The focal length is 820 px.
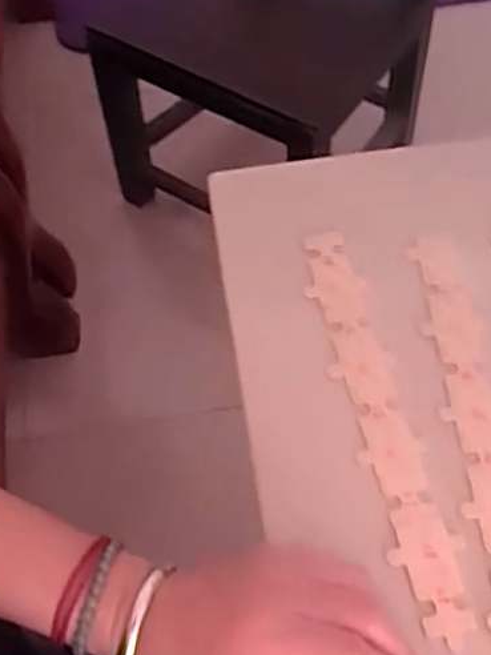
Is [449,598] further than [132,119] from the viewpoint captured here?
No

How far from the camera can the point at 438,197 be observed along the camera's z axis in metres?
0.520

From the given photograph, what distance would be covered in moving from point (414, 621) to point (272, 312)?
18.8cm

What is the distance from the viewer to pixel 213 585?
0.367 metres

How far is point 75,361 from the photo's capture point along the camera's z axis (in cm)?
120.7

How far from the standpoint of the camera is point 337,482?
1.355 ft

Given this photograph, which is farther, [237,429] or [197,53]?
[197,53]

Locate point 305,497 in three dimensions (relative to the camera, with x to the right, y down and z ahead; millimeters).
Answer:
(30, 85, 404)

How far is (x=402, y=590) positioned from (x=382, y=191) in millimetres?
257

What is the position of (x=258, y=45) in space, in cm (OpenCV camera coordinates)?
(2.4, -45.9, 134.4)

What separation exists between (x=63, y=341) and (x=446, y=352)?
714 millimetres

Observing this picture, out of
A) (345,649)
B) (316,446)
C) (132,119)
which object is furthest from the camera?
(132,119)

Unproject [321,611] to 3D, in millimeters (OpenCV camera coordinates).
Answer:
(32, 120, 342)

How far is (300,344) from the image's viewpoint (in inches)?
18.27

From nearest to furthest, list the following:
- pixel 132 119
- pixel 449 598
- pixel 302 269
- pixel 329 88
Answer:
pixel 449 598 < pixel 302 269 < pixel 132 119 < pixel 329 88

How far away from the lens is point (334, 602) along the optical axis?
1.131ft

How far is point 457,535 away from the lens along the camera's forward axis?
0.399 meters

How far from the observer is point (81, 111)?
1.384 meters

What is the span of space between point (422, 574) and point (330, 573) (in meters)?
0.058

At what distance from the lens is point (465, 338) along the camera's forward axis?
1.525ft

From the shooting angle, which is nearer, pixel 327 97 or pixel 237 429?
pixel 237 429

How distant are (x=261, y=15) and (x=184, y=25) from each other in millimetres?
222

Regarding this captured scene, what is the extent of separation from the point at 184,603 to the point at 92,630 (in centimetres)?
4.3
